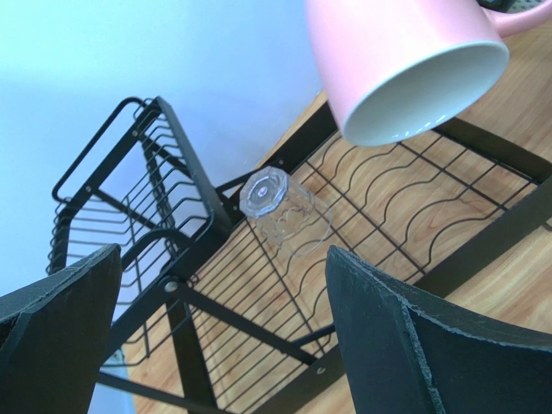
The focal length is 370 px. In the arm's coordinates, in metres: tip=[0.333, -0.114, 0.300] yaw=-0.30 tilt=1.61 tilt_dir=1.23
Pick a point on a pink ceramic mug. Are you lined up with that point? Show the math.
Pink ceramic mug: at (412, 53)
Where the gripper would land if lowered straight down: (463, 411)
Gap right in the image ≈ 0.095 m (as if seen from straight overhead; perspective puts the point's pixel left of the landing spot)
Gap up in the image ≈ 0.075 m
Image right, in the arm's axes = (cos(yaw), sin(yaw)) = (cos(-0.30), sin(-0.30)) = (0.955, -0.296)
Image up, in the arm's axes = (-sin(yaw), cos(yaw)) = (0.296, 0.955)
Move = gap right × image right + gap up × image up = 0.095 × (0.955, -0.296) + 0.075 × (0.296, 0.955) = (0.113, 0.044) m
Target = tip + move = (0.333, -0.114) + (0.113, 0.044) = (0.446, -0.070) m
Distance to move = √(0.113² + 0.044²) = 0.121 m
Lined up (within 0.02 m)? 0.121 ≥ 0.02, so no
